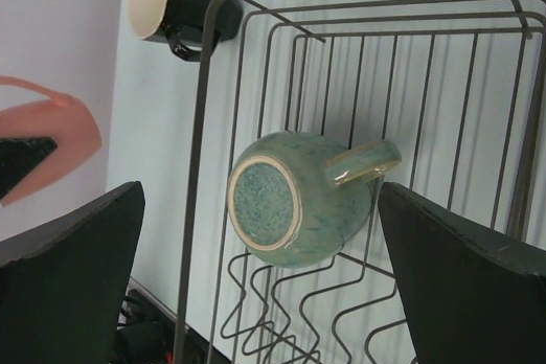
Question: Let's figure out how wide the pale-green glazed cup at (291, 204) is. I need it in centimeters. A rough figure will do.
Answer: approximately 11 centimeters

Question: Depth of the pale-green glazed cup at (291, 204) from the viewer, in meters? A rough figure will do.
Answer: approximately 0.29 meters

